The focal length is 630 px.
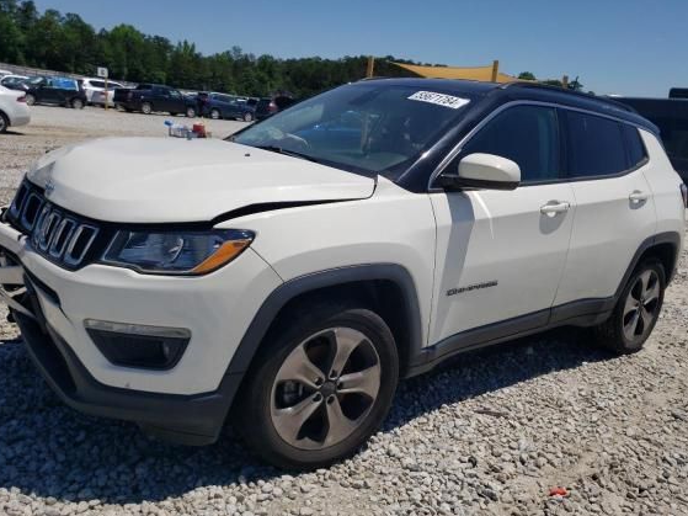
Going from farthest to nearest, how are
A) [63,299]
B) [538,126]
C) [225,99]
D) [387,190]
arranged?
[225,99]
[538,126]
[387,190]
[63,299]

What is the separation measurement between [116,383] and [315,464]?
0.97 m

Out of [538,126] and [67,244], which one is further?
[538,126]

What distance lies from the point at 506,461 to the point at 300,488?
1068 millimetres

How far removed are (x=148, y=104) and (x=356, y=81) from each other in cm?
3167

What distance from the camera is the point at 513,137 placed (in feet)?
11.3

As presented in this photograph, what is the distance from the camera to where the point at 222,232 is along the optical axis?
237cm

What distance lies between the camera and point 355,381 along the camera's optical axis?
9.31 ft

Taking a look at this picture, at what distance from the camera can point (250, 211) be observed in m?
2.46

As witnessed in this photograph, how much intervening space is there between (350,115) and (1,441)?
7.83ft

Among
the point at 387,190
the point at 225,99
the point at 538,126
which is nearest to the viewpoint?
the point at 387,190

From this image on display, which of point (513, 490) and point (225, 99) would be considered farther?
point (225, 99)

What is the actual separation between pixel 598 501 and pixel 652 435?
891 mm

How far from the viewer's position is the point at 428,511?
105 inches

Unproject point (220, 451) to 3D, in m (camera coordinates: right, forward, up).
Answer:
(-0.57, 2.93, -0.90)

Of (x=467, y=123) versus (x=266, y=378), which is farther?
(x=467, y=123)

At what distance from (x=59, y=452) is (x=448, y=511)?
1707mm

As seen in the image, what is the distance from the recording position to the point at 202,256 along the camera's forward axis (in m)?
2.34

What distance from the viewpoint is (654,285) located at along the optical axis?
467 cm

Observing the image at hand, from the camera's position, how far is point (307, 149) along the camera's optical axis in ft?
11.2

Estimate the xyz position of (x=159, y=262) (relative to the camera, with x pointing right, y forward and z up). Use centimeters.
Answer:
(-68, 234, -2)

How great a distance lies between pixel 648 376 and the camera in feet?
14.3

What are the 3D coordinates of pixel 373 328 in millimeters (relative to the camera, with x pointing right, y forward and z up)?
(131, 2795, -311)
